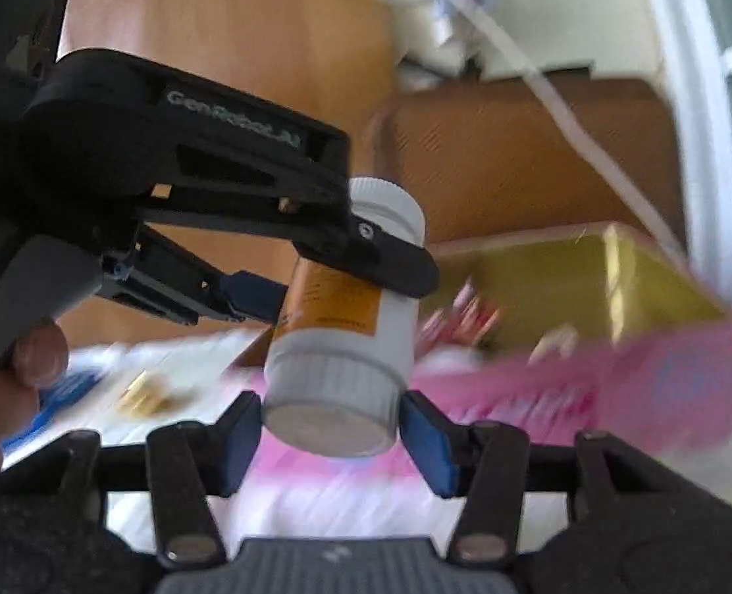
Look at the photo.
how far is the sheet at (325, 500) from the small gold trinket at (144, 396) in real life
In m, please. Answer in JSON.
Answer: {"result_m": 0.222}
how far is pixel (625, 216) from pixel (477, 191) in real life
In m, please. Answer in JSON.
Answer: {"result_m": 0.177}
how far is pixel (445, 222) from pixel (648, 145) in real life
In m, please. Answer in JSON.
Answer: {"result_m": 0.257}
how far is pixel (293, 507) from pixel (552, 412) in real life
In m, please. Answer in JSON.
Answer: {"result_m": 0.141}
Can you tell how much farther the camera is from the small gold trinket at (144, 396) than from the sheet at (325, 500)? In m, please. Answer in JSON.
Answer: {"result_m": 0.142}
